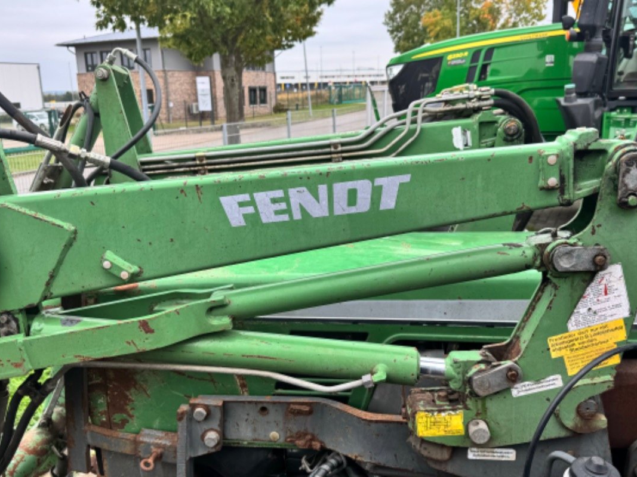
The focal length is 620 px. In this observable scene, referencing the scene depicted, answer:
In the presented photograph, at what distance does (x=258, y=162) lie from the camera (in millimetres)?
3036

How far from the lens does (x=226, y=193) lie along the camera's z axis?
5.71 feet

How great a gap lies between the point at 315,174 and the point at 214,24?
12445 mm

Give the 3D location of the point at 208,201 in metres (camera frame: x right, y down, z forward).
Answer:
(-0.31, -0.11, 1.74)

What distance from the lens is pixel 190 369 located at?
1.87 metres

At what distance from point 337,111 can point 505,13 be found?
782 centimetres

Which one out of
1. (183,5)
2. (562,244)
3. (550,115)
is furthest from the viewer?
(183,5)

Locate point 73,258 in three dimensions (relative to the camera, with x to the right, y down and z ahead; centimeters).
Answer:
(-70, 6, 176)

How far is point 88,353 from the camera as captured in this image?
71.0 inches

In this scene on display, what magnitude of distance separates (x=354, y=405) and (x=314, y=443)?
194mm

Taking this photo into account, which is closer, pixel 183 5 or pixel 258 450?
pixel 258 450

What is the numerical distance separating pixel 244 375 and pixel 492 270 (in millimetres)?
854

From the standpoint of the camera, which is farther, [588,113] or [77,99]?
[588,113]

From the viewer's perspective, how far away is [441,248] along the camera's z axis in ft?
7.70

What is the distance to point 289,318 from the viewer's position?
84.1 inches

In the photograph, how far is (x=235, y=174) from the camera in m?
1.75

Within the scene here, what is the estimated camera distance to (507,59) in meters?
7.61

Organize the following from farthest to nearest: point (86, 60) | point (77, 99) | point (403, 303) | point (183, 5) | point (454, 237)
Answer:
point (86, 60) > point (183, 5) > point (77, 99) > point (454, 237) > point (403, 303)

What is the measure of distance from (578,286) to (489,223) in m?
1.22

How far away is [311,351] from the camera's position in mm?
1859

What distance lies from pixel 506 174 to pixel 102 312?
4.41 ft

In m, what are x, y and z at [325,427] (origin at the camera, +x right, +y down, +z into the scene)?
(0.02, 0.61, 2.00)

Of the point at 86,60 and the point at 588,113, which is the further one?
the point at 86,60
